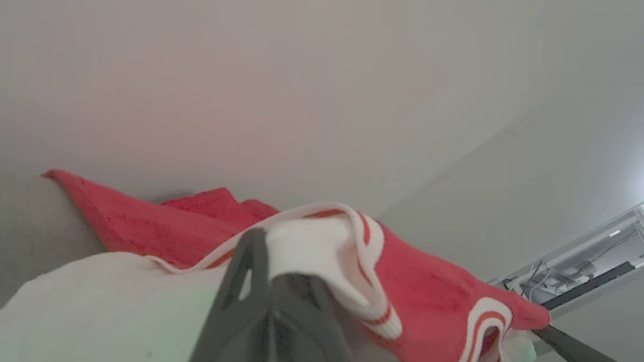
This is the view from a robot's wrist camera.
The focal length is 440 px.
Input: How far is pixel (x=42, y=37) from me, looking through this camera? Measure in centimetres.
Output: 31.5 cm.
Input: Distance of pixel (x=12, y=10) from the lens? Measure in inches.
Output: 11.5 in.
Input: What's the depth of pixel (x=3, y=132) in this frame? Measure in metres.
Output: 0.350 m.
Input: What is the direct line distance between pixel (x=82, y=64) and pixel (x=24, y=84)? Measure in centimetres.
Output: 4.9 cm.
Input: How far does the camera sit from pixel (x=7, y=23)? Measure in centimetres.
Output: 29.7 cm.
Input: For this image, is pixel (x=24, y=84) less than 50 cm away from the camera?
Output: Yes.
